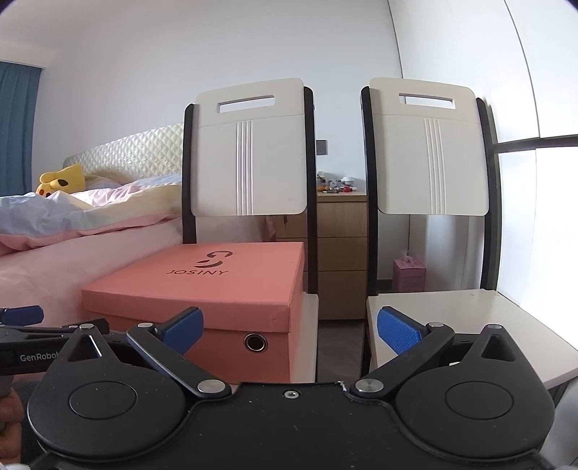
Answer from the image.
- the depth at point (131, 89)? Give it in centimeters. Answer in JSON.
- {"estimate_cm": 140.5}
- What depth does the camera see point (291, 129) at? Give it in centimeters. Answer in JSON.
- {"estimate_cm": 56.3}
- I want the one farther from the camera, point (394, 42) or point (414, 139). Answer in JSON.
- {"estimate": "point (394, 42)"}
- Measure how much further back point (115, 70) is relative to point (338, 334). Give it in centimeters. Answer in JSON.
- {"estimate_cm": 30.7}
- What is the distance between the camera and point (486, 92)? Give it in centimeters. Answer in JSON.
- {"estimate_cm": 47.9}
